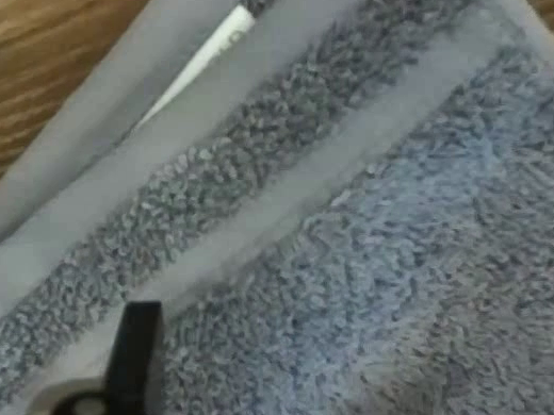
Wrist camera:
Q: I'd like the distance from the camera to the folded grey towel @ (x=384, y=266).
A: About 199 mm.
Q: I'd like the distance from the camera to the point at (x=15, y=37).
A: About 182 mm.
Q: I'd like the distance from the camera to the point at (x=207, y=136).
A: About 186 mm.
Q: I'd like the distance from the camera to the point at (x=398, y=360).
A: About 207 mm.
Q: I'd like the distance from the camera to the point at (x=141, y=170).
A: About 187 mm.
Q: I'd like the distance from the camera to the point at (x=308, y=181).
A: About 190 mm.
